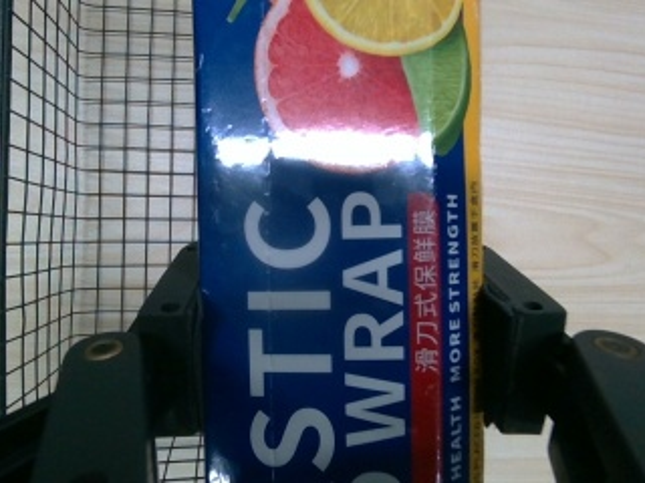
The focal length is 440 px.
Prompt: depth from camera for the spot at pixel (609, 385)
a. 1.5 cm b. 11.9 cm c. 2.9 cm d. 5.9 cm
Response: d.

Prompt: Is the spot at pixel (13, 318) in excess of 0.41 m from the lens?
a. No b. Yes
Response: a.

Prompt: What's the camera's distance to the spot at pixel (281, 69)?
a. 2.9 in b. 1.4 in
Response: a.

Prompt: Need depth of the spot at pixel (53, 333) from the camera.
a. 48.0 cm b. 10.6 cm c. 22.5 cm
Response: c.

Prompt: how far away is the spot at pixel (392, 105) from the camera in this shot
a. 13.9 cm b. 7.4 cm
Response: b.

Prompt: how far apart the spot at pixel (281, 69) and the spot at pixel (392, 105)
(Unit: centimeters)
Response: 2.0 cm

